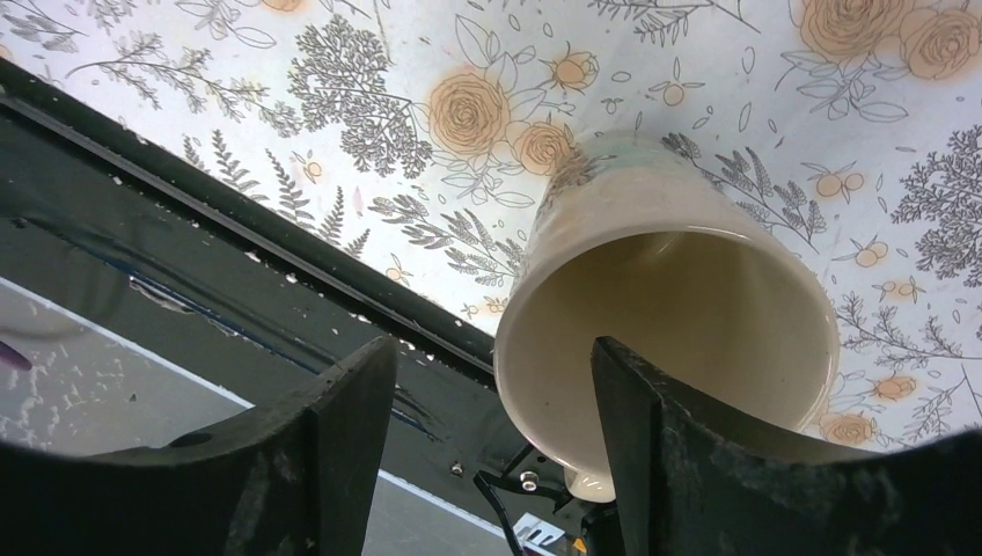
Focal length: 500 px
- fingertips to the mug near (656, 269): 13.8 centimetres
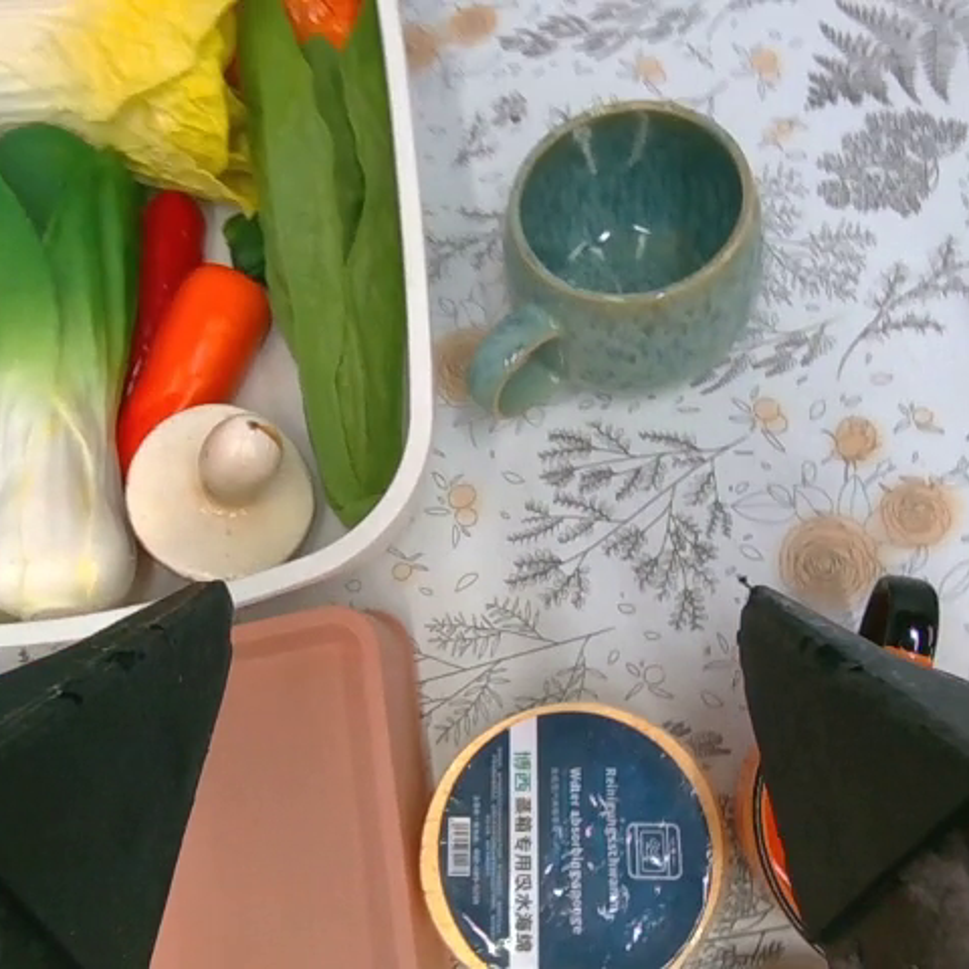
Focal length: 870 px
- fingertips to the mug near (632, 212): 29.9 centimetres
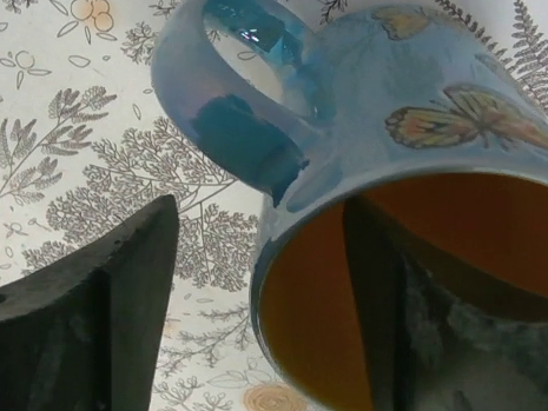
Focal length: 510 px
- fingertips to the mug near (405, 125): 5.4 centimetres
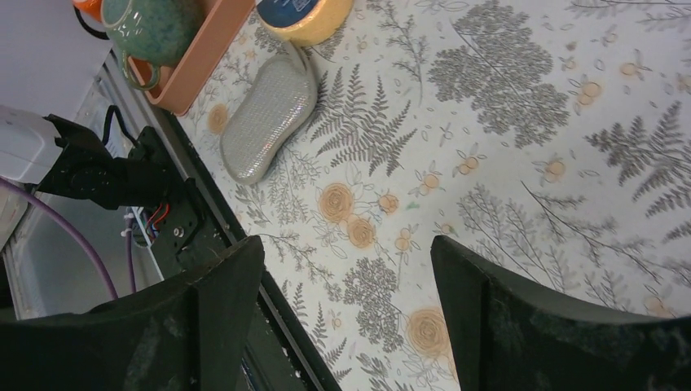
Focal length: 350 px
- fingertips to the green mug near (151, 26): 40.3 centimetres
